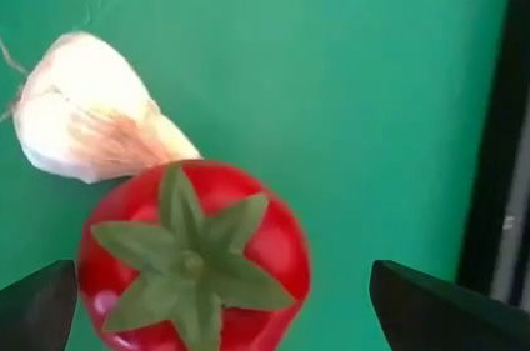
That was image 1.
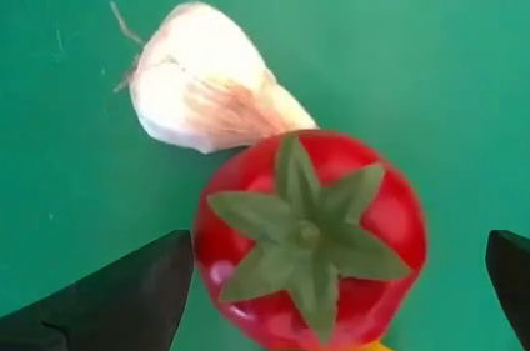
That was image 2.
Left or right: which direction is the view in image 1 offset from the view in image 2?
Right

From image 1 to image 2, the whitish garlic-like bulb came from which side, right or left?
Left

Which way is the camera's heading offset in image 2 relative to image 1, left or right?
Left

